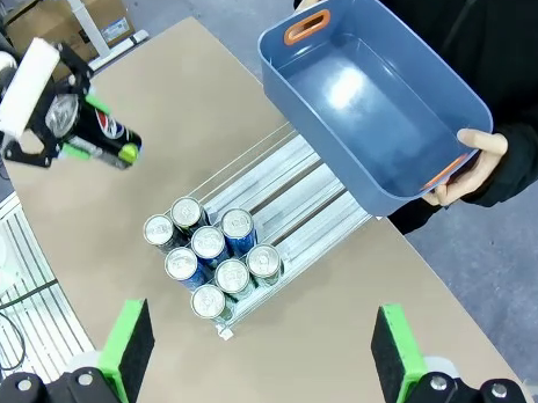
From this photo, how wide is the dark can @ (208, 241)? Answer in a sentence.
It's about 0.052 meters across.
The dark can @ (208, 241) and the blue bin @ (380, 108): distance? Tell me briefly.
Close to 0.329 meters.
